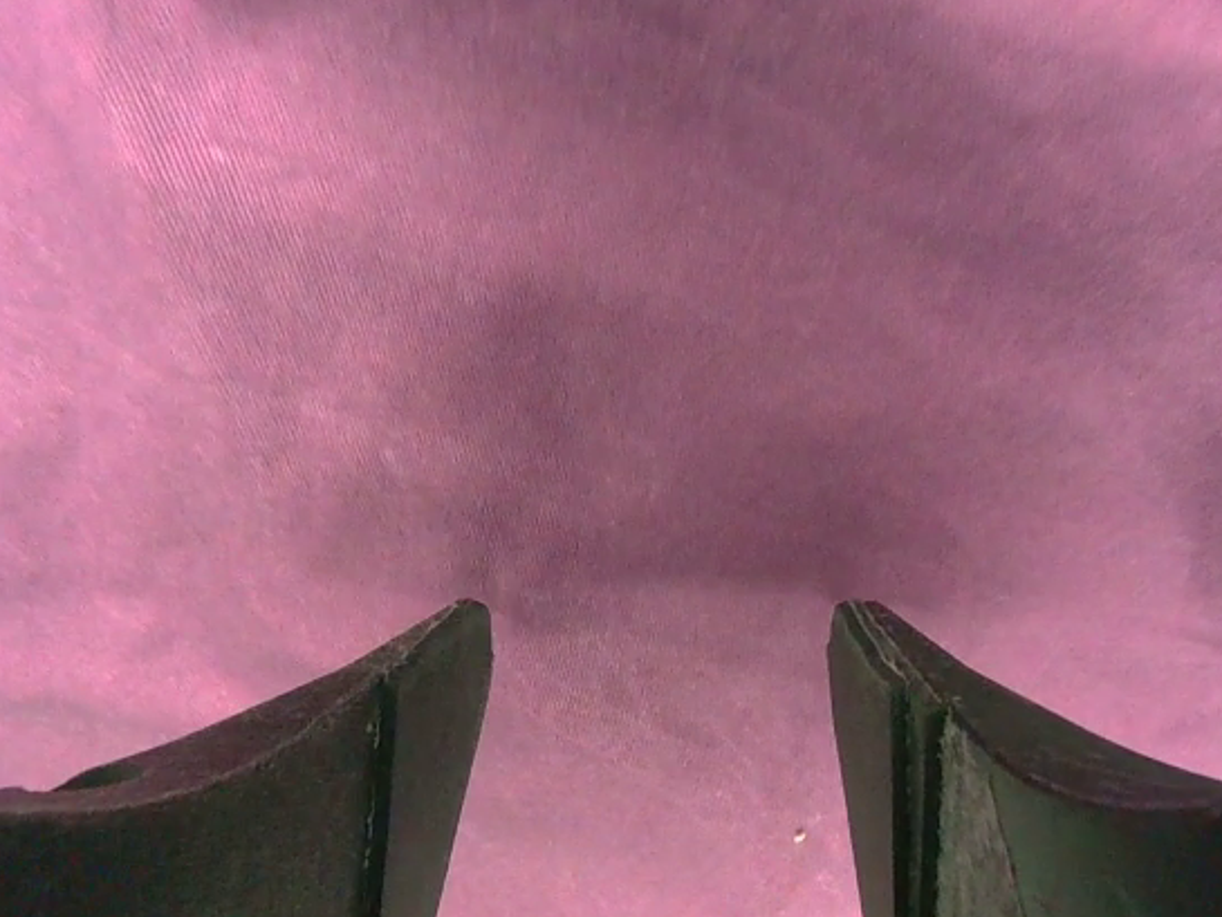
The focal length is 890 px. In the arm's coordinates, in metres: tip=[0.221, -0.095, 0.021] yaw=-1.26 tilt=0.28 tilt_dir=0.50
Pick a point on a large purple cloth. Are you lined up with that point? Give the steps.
Large purple cloth: at (651, 310)
Where the gripper would land: (661, 582)
Error right in the image ≈ -0.002 m
Error up in the image ≈ 0.051 m
Image right, in the arm's axes = (cos(yaw), sin(yaw)) = (cos(-1.26), sin(-1.26)) = (0.306, -0.952)
Image up, in the arm's axes = (-sin(yaw), cos(yaw)) = (0.952, 0.306)
Move = error right · image right + error up · image up = -0.002 · (0.306, -0.952) + 0.051 · (0.952, 0.306) = (0.048, 0.018) m
Target = tip + move = (0.221, -0.095) + (0.048, 0.018) = (0.269, -0.077) m
Length of the move = √(0.048² + 0.018²) = 0.051 m
Lined up (within 0.02 m)? 0.051 ≥ 0.02, so no
